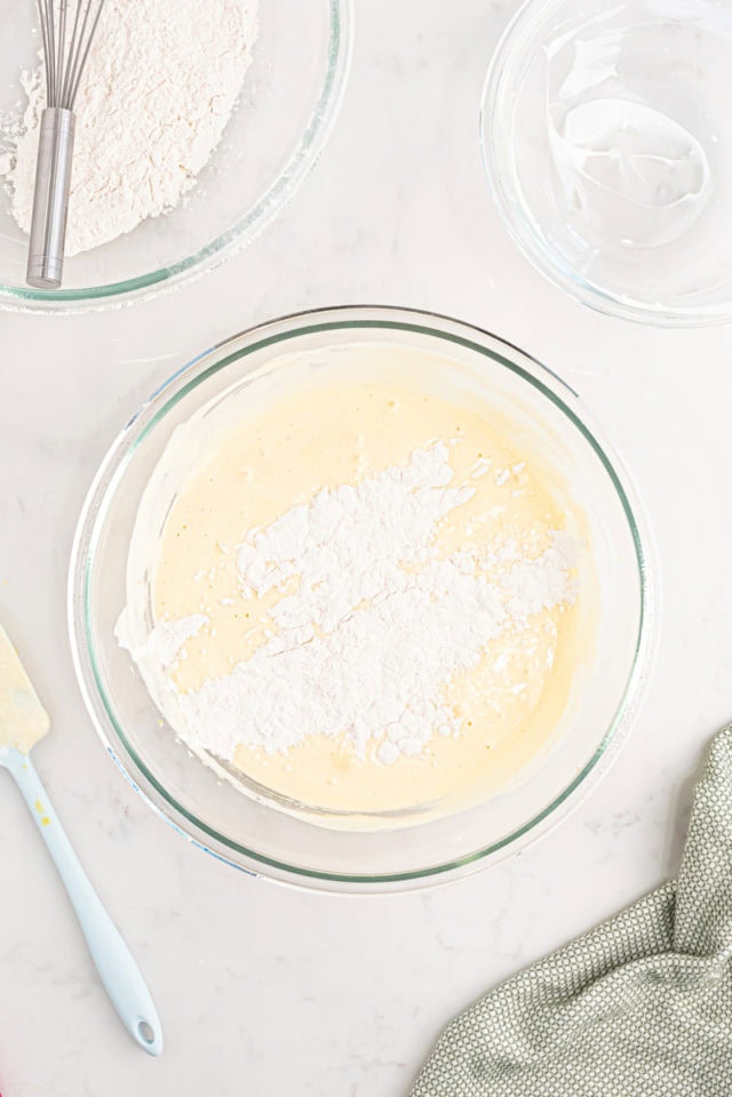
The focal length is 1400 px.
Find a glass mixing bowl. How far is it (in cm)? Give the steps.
Position in the image: (297, 833)
Opposite edges: (151, 801), (590, 422)
Span in the image = sqrt((590 - 151)**2 + (801 - 422)**2) = 580 px
True span ~ 26.6 cm
Depth = focal length * true span / span in the image = 1400 * 26.6 / 580 = 64.2 cm
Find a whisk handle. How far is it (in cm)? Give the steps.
Position in the image: (50, 198)
Opposite edges: (44, 287), (60, 106)
Span in the image = sqrt((60 - 44)**2 + (287 - 106)**2) = 182 px
True span ~ 7.5 cm
Depth = focal length * true span / span in the image = 1400 * 7.5 / 182 = 57.7 cm
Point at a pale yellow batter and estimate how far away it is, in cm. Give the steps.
Position in the image: (356, 454)
Opposite edges: (243, 402), (507, 783)
Span in the image = sqrt((507 - 243)**2 + (783 - 402)**2) = 464 px
True span ~ 21.3 cm
Depth = focal length * true span / span in the image = 1400 * 21.3 / 464 = 64.3 cm
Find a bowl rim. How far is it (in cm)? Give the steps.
Position in the image: (159, 410)
Opposite edges: (251, 872), (443, 319)
Span in the image = sqrt((443 - 251)**2 + (872 - 319)**2) = 585 px
True span ~ 26.5 cm
Depth = focal length * true span / span in the image = 1400 * 26.5 / 585 = 63.4 cm
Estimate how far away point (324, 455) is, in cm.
64.0
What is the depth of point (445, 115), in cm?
64.6
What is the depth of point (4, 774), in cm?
65.7
